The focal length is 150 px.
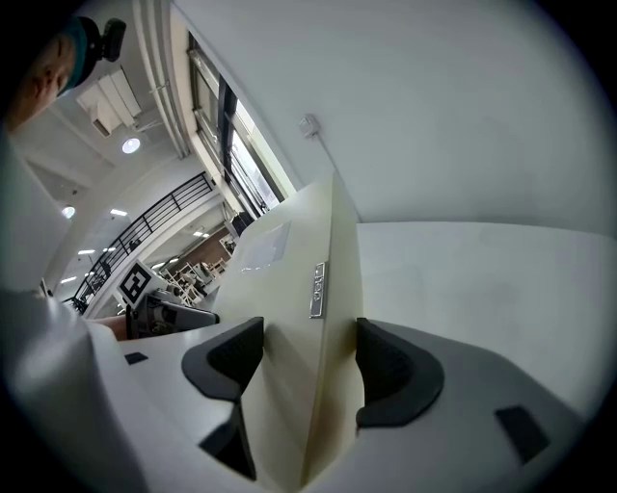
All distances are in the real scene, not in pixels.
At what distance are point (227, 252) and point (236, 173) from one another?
3.634 m

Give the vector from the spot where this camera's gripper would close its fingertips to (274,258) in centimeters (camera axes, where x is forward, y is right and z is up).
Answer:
(1.9, -2.2, 4.2)

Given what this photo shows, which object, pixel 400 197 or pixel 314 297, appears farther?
pixel 400 197

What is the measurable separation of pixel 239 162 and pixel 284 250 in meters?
2.779

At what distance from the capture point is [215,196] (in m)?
4.128

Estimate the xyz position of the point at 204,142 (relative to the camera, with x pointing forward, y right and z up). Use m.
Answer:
(3.146, -2.953, 2.981)

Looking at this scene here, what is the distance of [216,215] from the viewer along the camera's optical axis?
4667mm

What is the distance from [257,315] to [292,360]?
0.048 meters

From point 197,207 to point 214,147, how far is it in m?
2.030

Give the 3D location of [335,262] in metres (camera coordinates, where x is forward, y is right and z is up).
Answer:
(0.099, 0.019, -0.011)

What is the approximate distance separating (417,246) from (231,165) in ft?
11.289

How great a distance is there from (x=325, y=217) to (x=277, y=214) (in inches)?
2.64

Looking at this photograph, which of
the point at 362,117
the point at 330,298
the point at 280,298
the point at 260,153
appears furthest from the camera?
the point at 260,153

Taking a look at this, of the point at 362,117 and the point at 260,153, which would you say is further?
the point at 260,153

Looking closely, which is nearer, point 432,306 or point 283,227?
point 283,227

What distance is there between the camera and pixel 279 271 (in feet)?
0.379

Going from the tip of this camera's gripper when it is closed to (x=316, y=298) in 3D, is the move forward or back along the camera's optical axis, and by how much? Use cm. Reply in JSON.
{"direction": "back", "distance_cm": 1.9}

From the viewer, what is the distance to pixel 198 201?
390.0cm

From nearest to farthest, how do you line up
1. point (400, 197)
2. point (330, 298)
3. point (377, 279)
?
point (330, 298), point (377, 279), point (400, 197)

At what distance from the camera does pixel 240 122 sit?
4.839ft

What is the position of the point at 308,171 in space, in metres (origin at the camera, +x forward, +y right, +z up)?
(0.762, 0.002, 0.418)

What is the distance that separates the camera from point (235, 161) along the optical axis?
2.296 metres

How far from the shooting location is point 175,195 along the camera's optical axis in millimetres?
3662

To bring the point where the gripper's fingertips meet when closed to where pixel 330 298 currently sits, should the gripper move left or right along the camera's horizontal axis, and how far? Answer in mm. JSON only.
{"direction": "right", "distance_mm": 20}

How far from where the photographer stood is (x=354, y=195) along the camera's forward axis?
0.630 m

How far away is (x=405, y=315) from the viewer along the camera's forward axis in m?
0.195

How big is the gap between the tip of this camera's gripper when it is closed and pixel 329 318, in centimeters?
3.7
